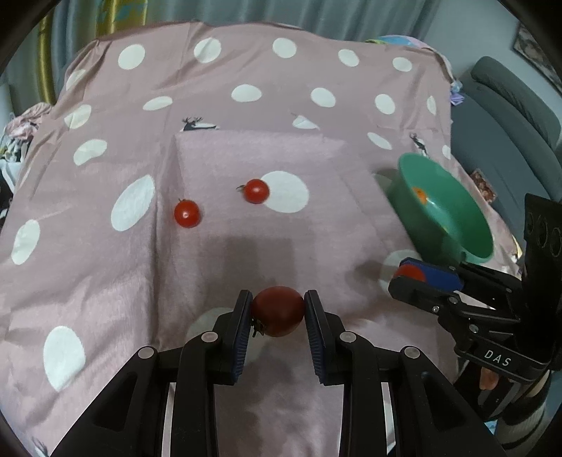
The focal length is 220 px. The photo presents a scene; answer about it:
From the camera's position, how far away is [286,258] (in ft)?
0.720

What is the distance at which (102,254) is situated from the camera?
0.539 feet

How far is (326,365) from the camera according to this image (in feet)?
0.220

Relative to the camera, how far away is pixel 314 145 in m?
0.311

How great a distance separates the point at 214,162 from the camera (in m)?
0.262

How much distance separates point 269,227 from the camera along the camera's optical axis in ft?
0.777

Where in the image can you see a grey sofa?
(509, 116)

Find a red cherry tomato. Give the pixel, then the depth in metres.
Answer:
(278,311), 0.102 metres

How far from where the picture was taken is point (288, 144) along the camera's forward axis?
30.0cm

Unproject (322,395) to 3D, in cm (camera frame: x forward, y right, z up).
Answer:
(13.8, 3.5, -12.4)

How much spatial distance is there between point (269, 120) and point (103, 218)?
0.324 metres

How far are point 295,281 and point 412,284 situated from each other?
11.2 cm

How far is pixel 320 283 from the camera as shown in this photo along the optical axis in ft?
0.688

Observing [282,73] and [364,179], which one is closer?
[364,179]

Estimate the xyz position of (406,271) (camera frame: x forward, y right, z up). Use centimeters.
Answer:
(14.2, 9.6, -2.3)

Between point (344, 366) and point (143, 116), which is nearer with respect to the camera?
point (344, 366)

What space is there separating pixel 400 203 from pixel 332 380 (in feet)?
0.798

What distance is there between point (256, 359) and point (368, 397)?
10.3cm
